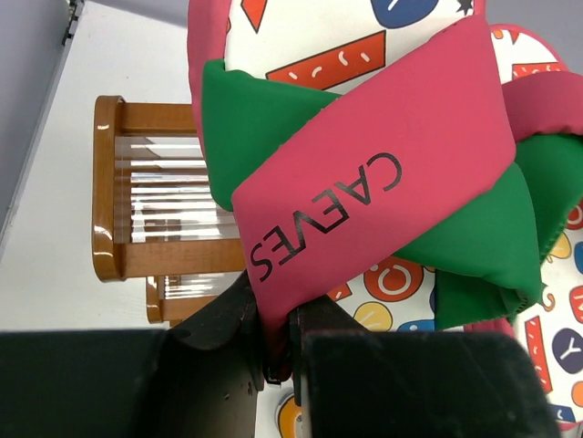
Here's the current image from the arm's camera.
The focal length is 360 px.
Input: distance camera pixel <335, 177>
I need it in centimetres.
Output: 9.0 cm.
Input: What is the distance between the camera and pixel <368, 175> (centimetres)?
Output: 9.0 cm.
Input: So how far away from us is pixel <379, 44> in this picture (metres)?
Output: 0.108 m.
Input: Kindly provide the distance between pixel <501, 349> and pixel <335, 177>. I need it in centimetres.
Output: 6.2 cm.
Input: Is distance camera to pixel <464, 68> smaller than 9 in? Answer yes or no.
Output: Yes.
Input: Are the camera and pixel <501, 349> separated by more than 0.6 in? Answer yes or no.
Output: Yes.
